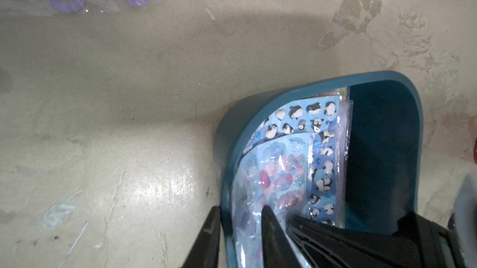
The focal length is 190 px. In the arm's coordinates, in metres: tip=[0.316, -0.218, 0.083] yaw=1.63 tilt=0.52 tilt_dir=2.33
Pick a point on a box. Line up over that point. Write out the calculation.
Box: at (376, 147)
Spot straight below the gripper: (236, 202)
Offset right in the picture ≈ 0.147 m
Offset up in the picture ≈ 0.002 m
Picture right, in the arm's axes = (cos(yaw), sin(yaw)) = (cos(1.63), sin(1.63)) = (-0.059, 0.998)
Picture up, in the arm's axes = (-sin(yaw), cos(yaw)) = (-0.998, -0.059)
Move = offset right * picture right + offset up * picture up = 0.147 * (-0.059, 0.998) + 0.002 * (-0.998, -0.059) = (-0.011, 0.147) m
Target = tip + move = (0.316, -0.218) + (-0.011, 0.147) = (0.305, -0.071) m
Length of the move = sqrt((-0.011)^2 + 0.147^2) = 0.147 m
Lined up to begin with (within 0.02 m)? 0.147 >= 0.02, so no
